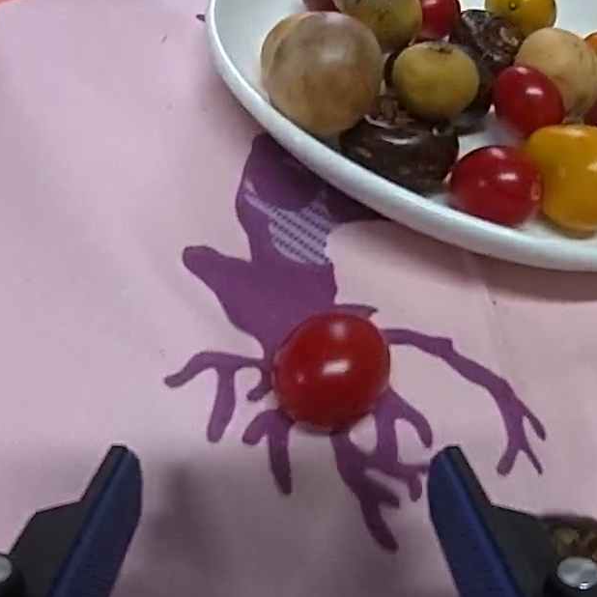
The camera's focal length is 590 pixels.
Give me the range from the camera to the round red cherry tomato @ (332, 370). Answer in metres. 0.147 m.
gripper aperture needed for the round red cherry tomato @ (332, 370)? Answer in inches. 1.3 in.
